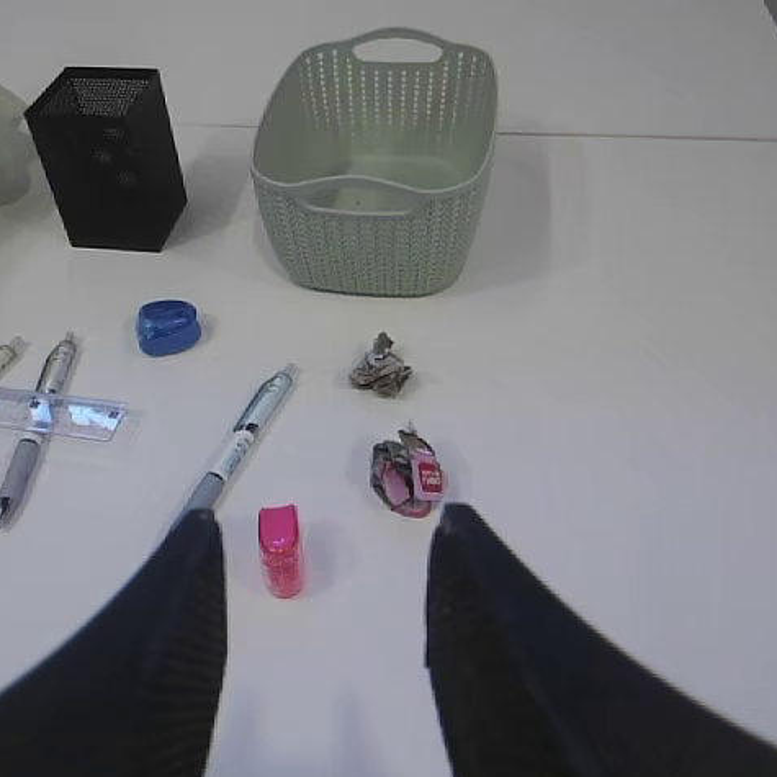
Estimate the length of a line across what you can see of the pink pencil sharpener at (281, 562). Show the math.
Physical size ≈ 4.4 cm
Edges: (275, 508), (286, 597)
Size in the image = √((286 - 275)² + (597 - 508)²) = 90 px
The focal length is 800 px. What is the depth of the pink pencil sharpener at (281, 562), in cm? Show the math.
Distance = focal length · physical size / size in the image = 800 · 4.4 / 90 = 39.1 cm
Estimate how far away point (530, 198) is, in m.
0.62
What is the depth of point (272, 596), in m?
0.39
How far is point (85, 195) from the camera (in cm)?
57.7
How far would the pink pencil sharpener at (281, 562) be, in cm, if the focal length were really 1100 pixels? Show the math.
Distance = focal length · physical size / size in the image = 1100 · 4.4 / 90 = 53.8 cm
